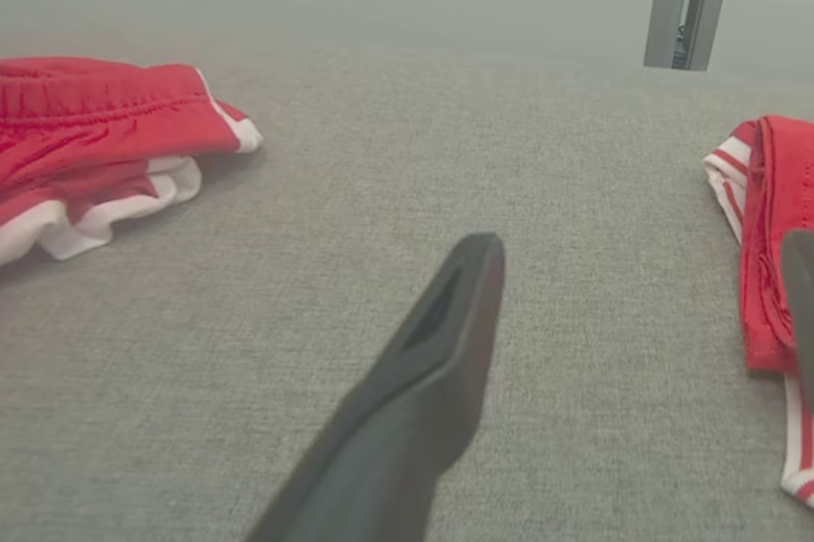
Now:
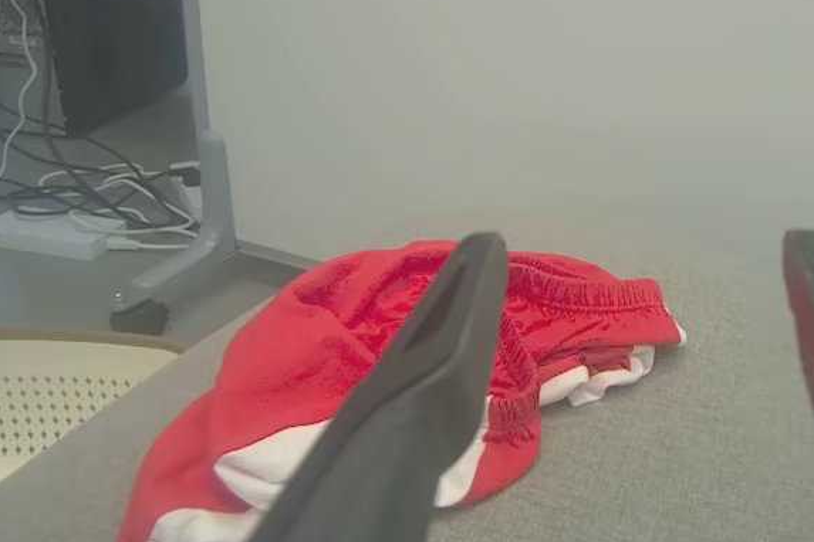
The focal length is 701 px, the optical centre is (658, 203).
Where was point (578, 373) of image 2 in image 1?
[45, 212]
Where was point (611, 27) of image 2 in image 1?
out of view
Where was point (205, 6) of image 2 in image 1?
out of view
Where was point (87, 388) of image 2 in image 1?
out of view
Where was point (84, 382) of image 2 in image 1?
out of view
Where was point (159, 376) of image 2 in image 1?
out of view
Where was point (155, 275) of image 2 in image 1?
out of view
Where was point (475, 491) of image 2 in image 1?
out of view
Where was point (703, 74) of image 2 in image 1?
out of view
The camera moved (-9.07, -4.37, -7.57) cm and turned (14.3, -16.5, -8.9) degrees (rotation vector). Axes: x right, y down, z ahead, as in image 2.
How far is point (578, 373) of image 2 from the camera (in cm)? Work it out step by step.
In image 1: (45, 212)
Lens distortion: too large to triangulate
Estimated depth ≈ 32.7 cm
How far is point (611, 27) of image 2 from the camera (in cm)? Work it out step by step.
In image 1: out of view, so can't triangulate
Estimated depth ≈ 78.0 cm
